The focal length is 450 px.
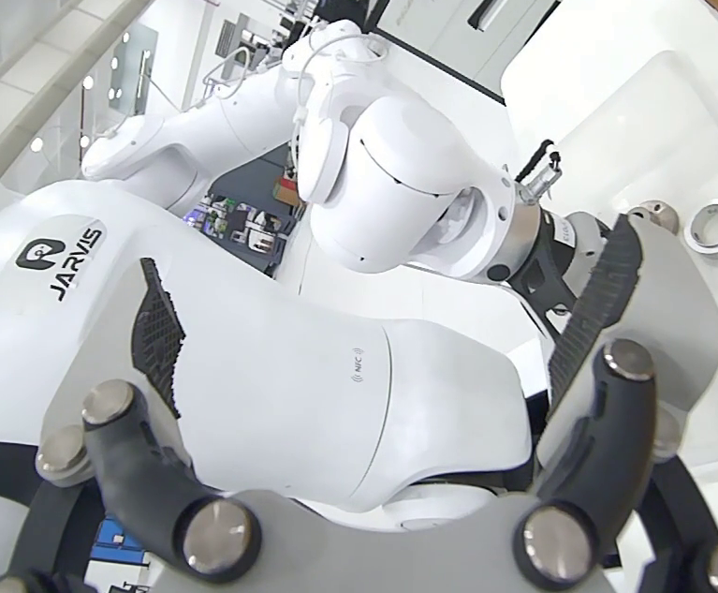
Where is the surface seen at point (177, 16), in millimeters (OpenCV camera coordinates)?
(-2375, -3552, 5450)

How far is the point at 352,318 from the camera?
0.539 m

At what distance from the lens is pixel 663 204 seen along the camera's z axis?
0.380 meters

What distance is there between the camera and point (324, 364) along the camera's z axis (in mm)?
477

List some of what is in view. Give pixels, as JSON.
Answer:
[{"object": "ring", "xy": [715, 228]}]

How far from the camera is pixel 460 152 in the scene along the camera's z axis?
0.809ft

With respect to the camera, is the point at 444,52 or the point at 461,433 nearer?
the point at 461,433

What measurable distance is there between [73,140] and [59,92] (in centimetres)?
101.2

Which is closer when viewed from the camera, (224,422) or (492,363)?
(224,422)

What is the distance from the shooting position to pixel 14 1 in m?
4.300

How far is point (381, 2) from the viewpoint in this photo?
0.835m

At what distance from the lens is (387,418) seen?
1.581ft

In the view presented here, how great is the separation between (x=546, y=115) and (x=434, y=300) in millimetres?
1571

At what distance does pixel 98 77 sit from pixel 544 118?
6.621m

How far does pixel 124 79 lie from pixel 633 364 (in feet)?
22.918

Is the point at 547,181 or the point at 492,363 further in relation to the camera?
the point at 492,363

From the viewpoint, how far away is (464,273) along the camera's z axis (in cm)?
28.8

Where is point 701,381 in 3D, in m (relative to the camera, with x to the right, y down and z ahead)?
(0.058, 0.015, 0.073)
